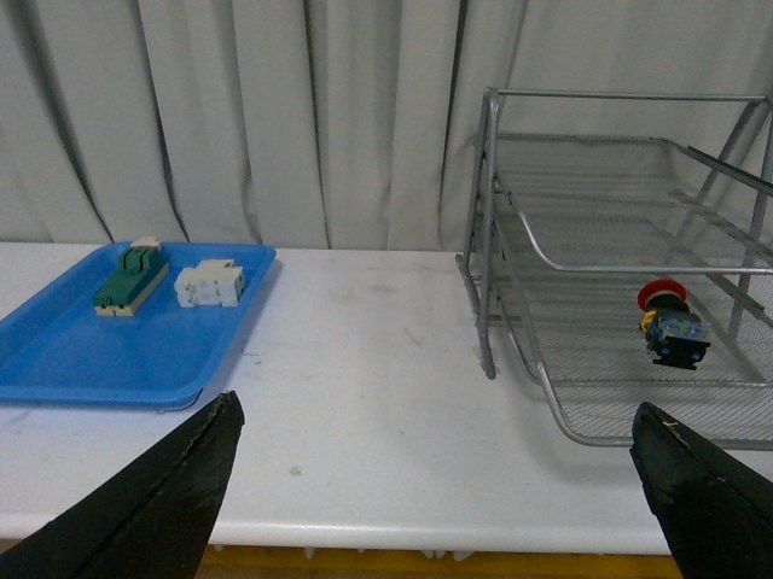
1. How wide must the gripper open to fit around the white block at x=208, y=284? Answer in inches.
3.3 inches
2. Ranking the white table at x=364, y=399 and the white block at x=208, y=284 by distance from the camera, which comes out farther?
The white block
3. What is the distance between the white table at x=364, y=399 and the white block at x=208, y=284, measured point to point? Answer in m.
0.261 metres
